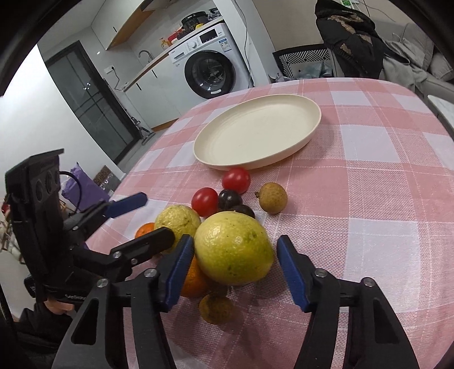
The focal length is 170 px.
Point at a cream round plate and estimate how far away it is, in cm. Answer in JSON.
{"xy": [264, 130], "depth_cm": 26.2}
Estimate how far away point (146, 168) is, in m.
0.368
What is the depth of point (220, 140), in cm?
28.9
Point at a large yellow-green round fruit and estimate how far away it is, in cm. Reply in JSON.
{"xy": [234, 250], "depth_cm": 9.9}
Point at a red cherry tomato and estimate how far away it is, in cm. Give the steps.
Position in the image: (237, 180)
Edges: (224, 175), (250, 184)
Apparent size = sqrt((250 - 224)**2 + (184 - 175)**2) = 28 px
True size ~ 2.9 cm
Distance = focal length * true size / apparent size = 170 * 2.9 / 28 = 17.6 cm
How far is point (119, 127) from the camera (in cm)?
203.0
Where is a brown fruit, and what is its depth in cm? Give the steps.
Position in the image: (271, 196)
Edges: (266, 183), (279, 212)
Apparent size = sqrt((279 - 266)**2 + (212 - 183)**2) = 32 px
True size ~ 2.8 cm
Distance = focal length * true size / apparent size = 170 * 2.8 / 32 = 14.9 cm
